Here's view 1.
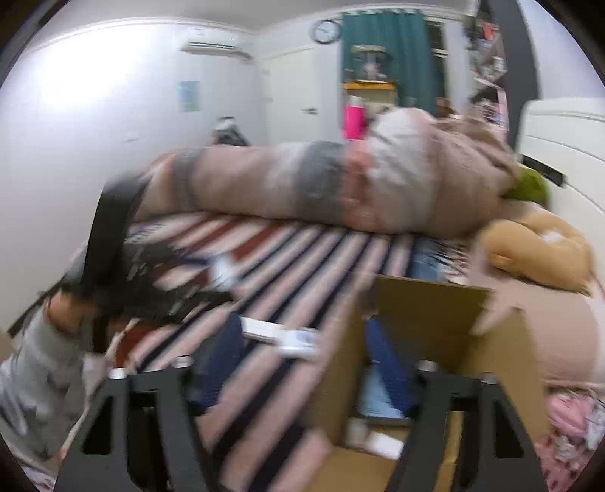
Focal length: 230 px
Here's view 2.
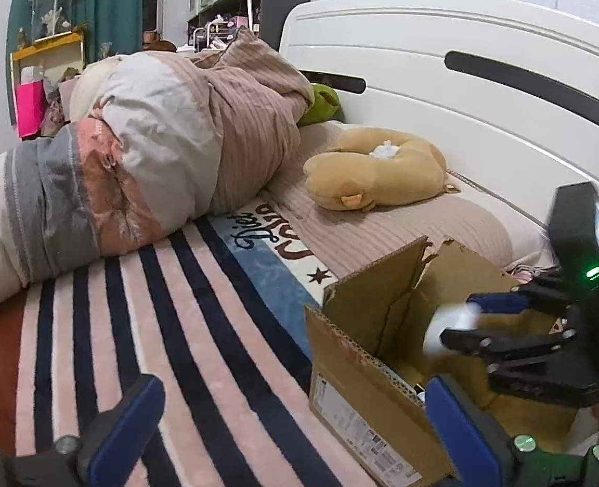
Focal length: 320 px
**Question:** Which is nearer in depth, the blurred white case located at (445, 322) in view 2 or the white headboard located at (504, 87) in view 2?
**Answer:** The blurred white case.

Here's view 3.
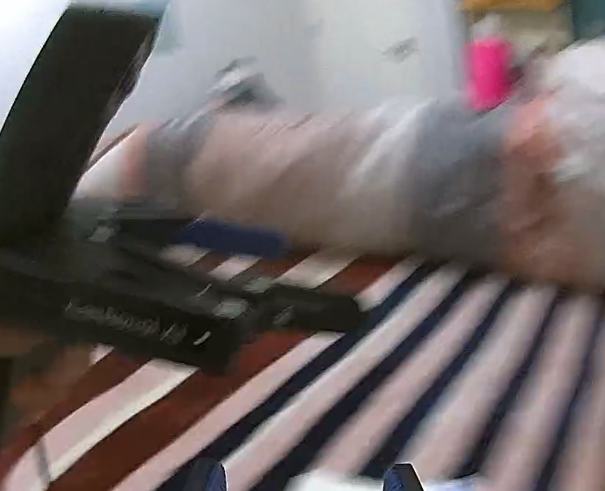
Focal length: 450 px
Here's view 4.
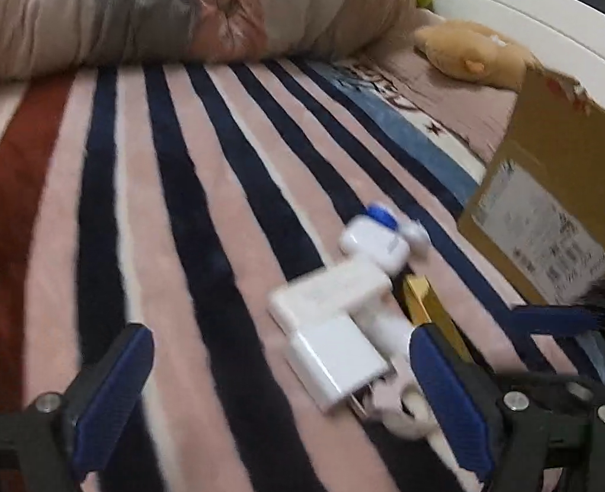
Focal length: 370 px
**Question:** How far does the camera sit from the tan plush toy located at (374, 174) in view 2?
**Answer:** 20.9 inches.

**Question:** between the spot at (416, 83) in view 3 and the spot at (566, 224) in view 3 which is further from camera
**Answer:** The spot at (416, 83) in view 3.

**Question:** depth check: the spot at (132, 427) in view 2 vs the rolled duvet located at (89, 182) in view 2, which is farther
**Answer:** The rolled duvet located at (89, 182) in view 2.

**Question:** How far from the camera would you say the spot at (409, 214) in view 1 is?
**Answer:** 22.3 inches.

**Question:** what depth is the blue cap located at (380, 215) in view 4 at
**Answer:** 11.4 inches.

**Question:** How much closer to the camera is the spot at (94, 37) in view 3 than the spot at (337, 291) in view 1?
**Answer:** 13.8 inches.

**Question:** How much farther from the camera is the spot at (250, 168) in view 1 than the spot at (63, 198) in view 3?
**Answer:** 22.4 inches.

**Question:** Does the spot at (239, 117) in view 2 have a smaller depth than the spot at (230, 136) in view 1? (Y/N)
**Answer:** Y.

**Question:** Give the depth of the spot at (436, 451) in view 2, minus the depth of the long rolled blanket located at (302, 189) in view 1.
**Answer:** -19.8 inches.

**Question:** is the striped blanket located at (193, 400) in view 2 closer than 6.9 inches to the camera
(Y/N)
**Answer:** N.

